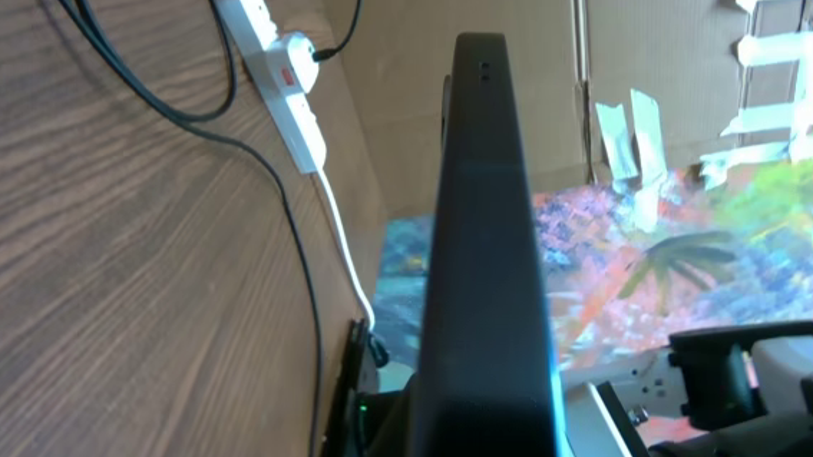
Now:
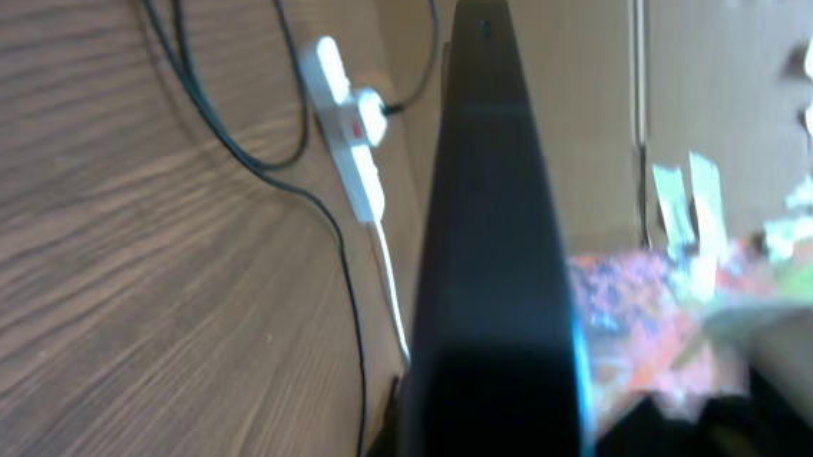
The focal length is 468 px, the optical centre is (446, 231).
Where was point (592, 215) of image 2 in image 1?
[540, 155]
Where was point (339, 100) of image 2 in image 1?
[266, 47]
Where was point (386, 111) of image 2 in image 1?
[317, 56]
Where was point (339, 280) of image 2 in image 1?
[283, 230]
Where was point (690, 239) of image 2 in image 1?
[633, 174]
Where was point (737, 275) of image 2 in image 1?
[677, 205]
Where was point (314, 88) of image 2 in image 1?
[238, 33]
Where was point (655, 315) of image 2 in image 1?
[603, 248]
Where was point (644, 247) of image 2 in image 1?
[590, 183]
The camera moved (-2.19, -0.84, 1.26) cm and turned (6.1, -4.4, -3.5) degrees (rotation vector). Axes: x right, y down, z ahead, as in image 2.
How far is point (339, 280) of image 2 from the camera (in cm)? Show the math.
In image 1: (283, 230)
Lens distortion: small
Corrected for the turn = (283, 230) rotated by (-6.1, 4.4, 3.5) degrees = (321, 271)
Disparity in x = 321 - 339 = -18 px
Pixels from centre = 321 - 446 = -125 px
Depth = (focal length * move right - pixels from centre * move ahead) / disparity = (468 * (-2.19) - (-125) * 1.26) / (-18) = (-1024.92 - (-157.5)) / (-18) = -867.42 / (-18) = 48.2 cm
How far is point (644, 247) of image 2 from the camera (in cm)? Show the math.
In image 1: (590, 183)
Lens distortion: small
Corrected for the turn = (590, 183) rotated by (-6.1, 4.4, 3.5) degrees = (631, 243)
Disparity in x = 631 - 644 = -13 px
Pixels from centre = 631 - 446 = 185 px
Depth = (focal length * move right - pixels from centre * move ahead) / disparity = (468 * (-2.19) - 185 * 1.26) / (-13) = (-1024.92 - 233.1) / (-13) = -1258.02 / (-13) = 96.8 cm
